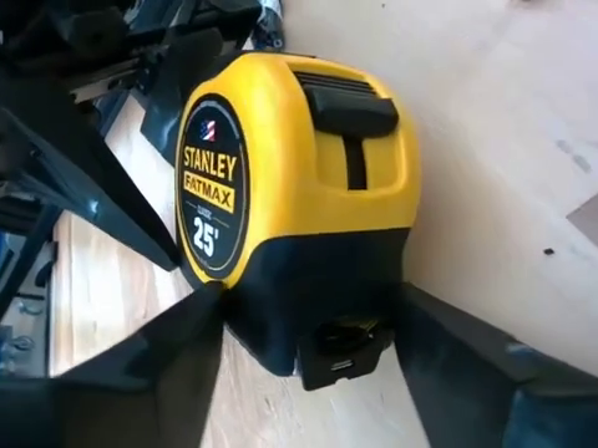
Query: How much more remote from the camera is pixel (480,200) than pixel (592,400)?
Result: 71 mm
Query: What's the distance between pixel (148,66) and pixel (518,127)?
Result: 137 mm
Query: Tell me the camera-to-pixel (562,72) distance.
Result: 113 mm
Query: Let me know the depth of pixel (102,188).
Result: 111 mm
